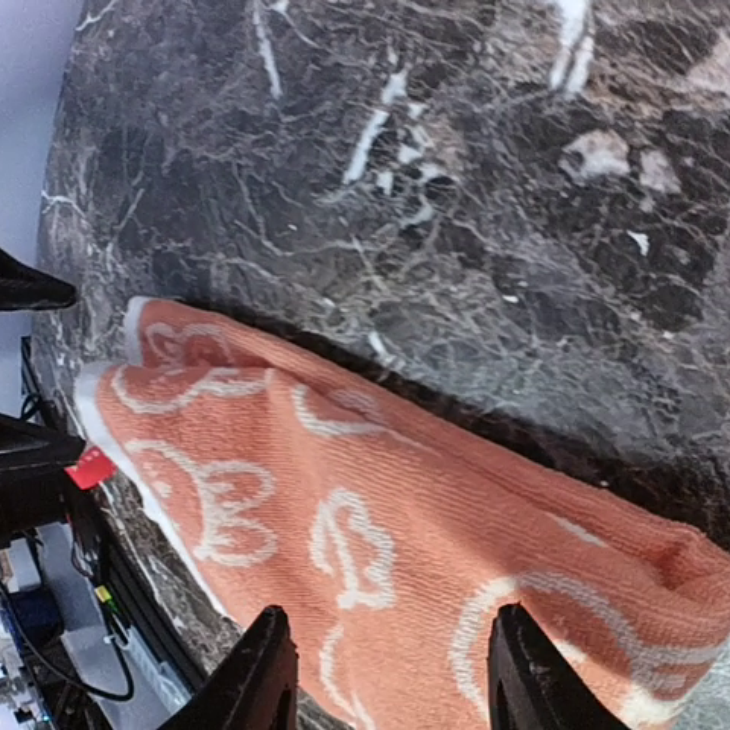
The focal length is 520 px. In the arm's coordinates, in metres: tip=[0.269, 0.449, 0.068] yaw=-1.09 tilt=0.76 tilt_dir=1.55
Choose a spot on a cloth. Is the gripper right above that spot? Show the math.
Cloth: at (307, 493)
Spot straight below the gripper: (452, 588)
Offset right in the image ≈ -0.057 m
Offset up in the image ≈ 0.008 m
Image right, in the arm's axes = (cos(yaw), sin(yaw)) = (cos(-1.09), sin(-1.09)) = (0.462, -0.887)
Image up, in the arm's axes = (-sin(yaw), cos(yaw)) = (0.887, 0.462)
Move = offset right × image right + offset up × image up = -0.057 × (0.462, -0.887) + 0.008 × (0.887, 0.462) = (-0.019, 0.054) m
New position = tip + move = (0.269, 0.449) + (-0.019, 0.054) = (0.250, 0.503) m
Length of the move = √((-0.019)² + 0.054²) = 0.057 m
Lined up (within 0.02 m)? 0.057 ≥ 0.02, so no
